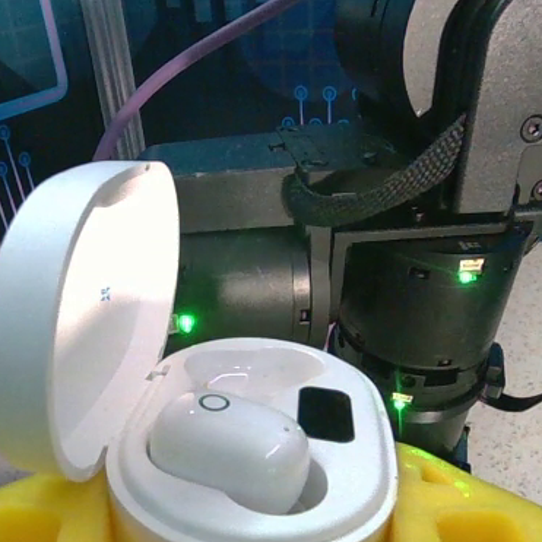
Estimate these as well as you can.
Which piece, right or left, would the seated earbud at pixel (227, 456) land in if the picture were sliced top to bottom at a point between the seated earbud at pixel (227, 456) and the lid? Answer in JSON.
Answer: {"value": "right"}
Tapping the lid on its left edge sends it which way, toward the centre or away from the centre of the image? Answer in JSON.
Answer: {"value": "toward the centre"}
